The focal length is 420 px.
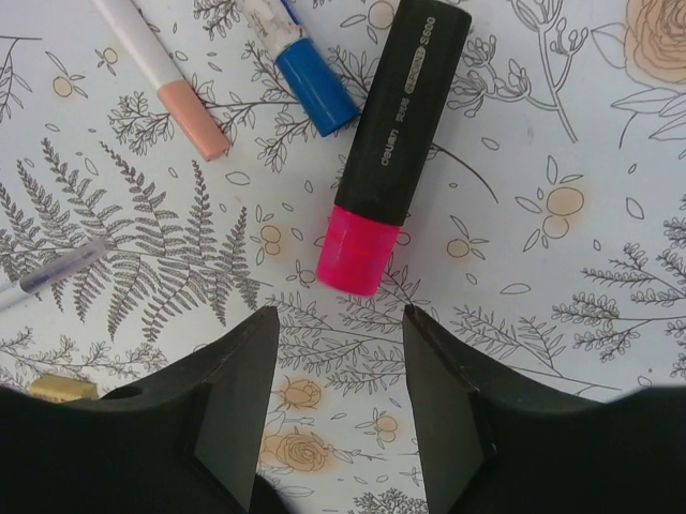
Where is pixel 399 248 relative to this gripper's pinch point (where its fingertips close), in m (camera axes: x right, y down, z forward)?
(0.024, -0.024, 0.024)

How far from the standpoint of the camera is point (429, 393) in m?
0.103

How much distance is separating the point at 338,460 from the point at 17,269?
0.638 feet

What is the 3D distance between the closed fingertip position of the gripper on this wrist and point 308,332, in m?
0.051

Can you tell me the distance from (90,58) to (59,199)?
67 mm

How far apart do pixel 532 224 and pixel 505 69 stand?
0.187 feet

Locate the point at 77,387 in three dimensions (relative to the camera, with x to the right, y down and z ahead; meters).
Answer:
(-0.147, 0.069, 0.230)

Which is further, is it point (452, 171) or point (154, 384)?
point (452, 171)

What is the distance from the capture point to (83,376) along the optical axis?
0.234 m

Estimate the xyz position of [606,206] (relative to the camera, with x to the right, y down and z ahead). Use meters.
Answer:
(0.096, -0.020, 0.153)

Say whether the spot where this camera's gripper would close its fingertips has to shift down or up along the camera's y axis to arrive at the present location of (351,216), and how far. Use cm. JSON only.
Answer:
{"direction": "up", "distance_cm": 3.6}

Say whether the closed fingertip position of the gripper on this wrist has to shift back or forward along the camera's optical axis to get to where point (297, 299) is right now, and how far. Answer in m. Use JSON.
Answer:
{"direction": "forward", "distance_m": 0.042}

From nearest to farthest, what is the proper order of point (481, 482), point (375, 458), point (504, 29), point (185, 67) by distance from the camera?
point (481, 482)
point (504, 29)
point (185, 67)
point (375, 458)

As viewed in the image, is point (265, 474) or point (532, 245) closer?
point (532, 245)

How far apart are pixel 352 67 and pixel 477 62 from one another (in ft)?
0.143

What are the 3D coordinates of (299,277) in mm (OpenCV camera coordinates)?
(-19, 7, 187)

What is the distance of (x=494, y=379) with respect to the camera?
8.2 centimetres

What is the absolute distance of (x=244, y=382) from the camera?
100 mm

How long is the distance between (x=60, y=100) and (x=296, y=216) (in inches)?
4.41

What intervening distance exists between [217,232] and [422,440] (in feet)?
0.401

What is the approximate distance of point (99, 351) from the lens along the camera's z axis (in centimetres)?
22.5

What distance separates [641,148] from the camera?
0.144 meters

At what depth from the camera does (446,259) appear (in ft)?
0.562

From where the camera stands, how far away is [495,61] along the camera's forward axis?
0.143m

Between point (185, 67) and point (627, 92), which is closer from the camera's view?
point (627, 92)

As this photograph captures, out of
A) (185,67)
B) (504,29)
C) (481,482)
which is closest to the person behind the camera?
(481,482)

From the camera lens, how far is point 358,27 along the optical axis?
0.480ft
